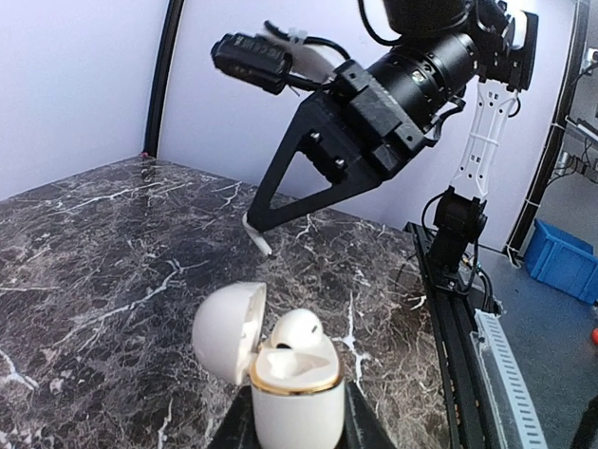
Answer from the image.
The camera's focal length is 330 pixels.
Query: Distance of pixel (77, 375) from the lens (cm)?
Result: Close to 20.4 centimetres.
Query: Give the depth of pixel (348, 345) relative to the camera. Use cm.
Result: Roughly 33.3 centimetres from the viewpoint.
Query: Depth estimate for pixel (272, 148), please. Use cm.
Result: Roughly 79.0 centimetres from the viewpoint.
